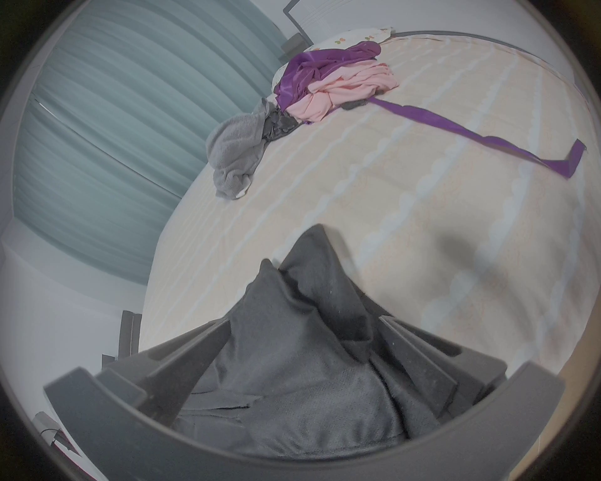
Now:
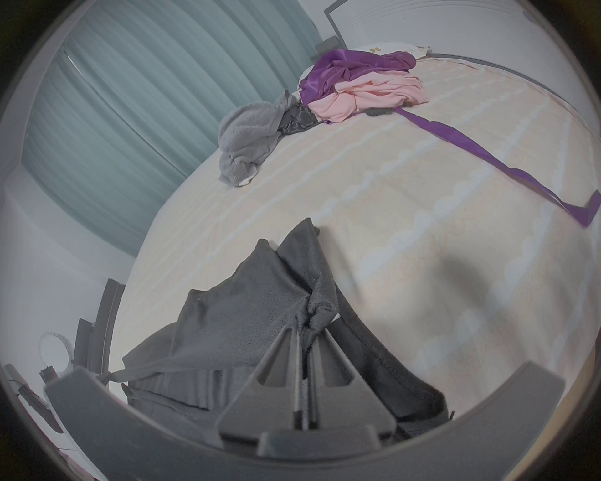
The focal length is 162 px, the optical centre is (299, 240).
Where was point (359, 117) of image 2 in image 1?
[336, 113]
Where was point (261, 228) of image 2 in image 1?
[266, 234]
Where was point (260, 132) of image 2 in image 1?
[246, 144]
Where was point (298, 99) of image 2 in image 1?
[275, 104]
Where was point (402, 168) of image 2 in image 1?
[383, 157]
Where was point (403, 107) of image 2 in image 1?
[376, 96]
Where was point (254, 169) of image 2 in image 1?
[247, 180]
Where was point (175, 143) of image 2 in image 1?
[163, 167]
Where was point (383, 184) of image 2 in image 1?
[368, 174]
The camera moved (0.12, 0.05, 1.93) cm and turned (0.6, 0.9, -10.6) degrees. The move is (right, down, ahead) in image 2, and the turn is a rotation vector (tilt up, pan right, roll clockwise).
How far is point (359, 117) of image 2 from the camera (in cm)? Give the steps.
Same point in image 1: (336, 113)
Lens distortion: too large to triangulate
Depth by eye ≈ 24.8 cm
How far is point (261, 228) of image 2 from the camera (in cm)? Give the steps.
Same point in image 1: (266, 234)
Lens distortion: small
Without the rotation = (266, 234) rotated by (-0.6, -0.9, 10.6) degrees = (265, 229)
Disparity in x = 265 − 261 = 4 px, too small to triangulate
Depth by eye ≈ 20.8 cm
